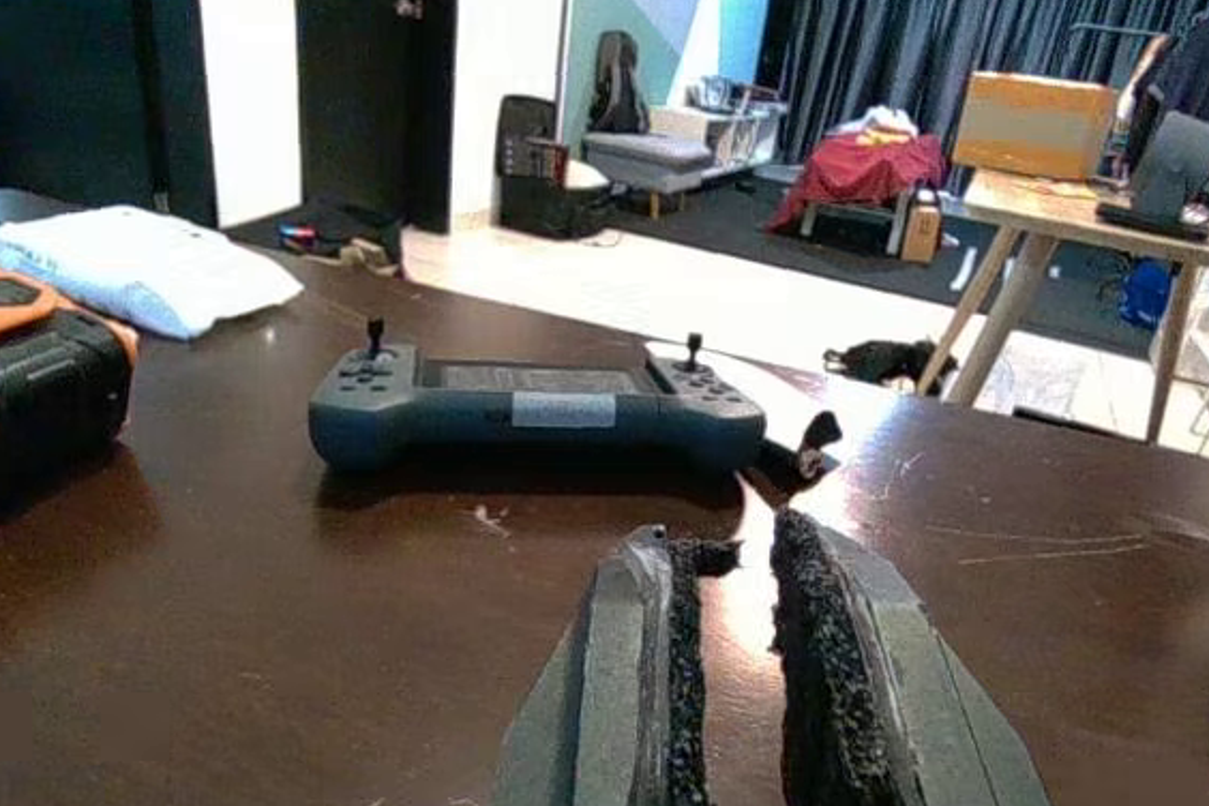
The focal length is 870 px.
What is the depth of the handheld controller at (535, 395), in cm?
40.0
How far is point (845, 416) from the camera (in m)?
0.519
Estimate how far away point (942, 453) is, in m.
0.494
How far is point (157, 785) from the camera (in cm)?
23.0
